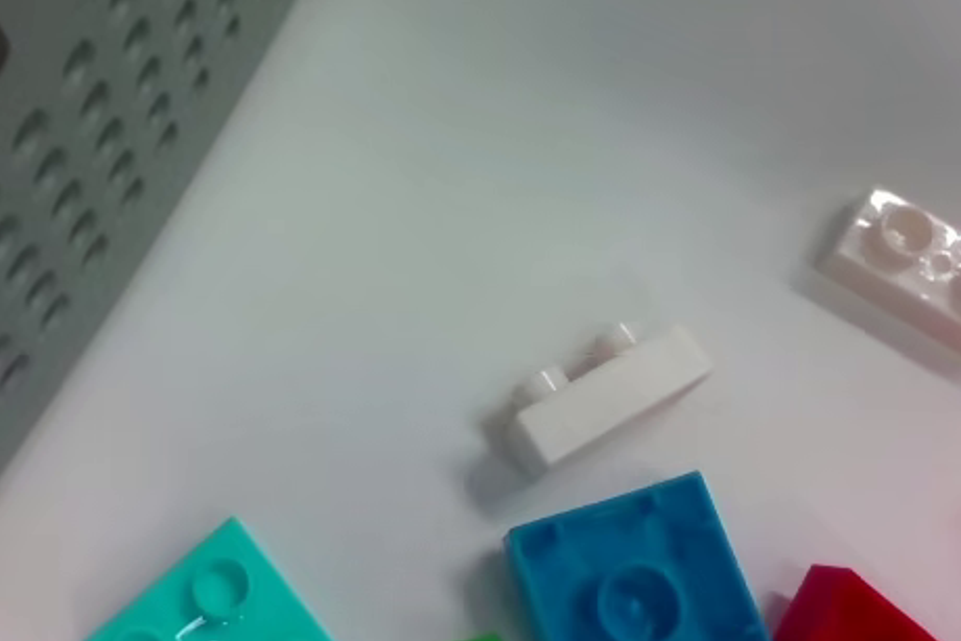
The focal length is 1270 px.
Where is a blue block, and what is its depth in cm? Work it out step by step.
Pixel: (634, 594)
Edge pixels: (538, 639), (740, 572)
Size in pixels = √((740 − 538)² + (639 − 572)²) = 213 px
True size ≈ 3.2 cm
Distance = focal length × true size ÷ size in pixels = 1270 × 3.2 ÷ 213 = 19.1 cm
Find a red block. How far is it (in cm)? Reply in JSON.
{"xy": [842, 637], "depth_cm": 19.2}
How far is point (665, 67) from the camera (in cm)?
23.6
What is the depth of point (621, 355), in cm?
20.4
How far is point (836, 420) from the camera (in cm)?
21.3
